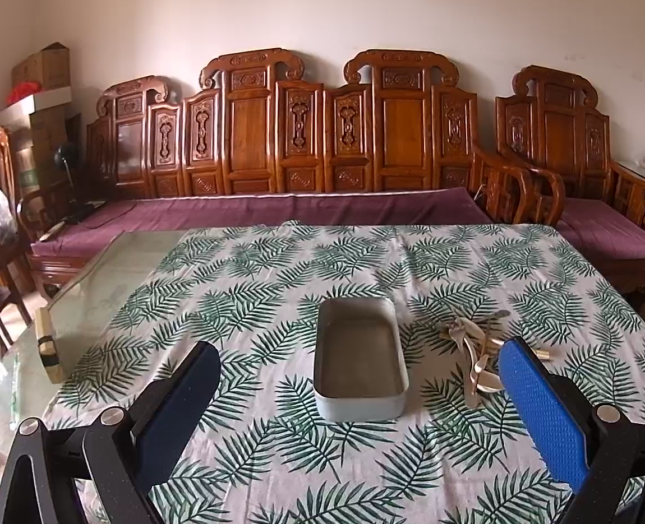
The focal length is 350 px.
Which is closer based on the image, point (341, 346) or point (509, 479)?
point (509, 479)

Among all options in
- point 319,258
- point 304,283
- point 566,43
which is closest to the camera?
point 304,283

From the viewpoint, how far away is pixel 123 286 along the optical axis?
729mm

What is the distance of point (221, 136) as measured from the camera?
152.4 centimetres

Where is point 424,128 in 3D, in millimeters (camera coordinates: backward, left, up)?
(-1409, -446, 598)

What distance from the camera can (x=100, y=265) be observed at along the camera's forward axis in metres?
0.817

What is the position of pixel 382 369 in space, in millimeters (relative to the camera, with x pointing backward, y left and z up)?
(-498, -87, -163)

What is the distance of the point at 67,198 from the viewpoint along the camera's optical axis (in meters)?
1.431

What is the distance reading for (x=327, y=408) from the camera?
40.7 centimetres

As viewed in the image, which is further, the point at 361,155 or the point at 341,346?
the point at 361,155

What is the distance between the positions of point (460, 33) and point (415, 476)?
5.513ft

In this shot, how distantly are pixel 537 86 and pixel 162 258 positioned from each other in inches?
67.43

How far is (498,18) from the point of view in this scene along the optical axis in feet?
3.862

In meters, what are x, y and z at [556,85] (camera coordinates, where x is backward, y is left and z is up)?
(-1.238, -1.128, 0.866)

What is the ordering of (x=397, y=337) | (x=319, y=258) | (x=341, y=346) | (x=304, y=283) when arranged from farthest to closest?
(x=319, y=258)
(x=304, y=283)
(x=341, y=346)
(x=397, y=337)

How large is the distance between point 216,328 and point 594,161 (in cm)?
184.6

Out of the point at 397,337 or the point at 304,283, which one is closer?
the point at 397,337

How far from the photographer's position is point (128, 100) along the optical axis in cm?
150.1

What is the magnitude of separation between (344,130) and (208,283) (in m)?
1.028

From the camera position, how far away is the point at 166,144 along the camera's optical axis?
5.129 ft

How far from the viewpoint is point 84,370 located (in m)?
0.494

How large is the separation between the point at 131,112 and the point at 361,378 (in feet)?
5.867

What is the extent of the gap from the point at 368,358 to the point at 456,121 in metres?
1.284
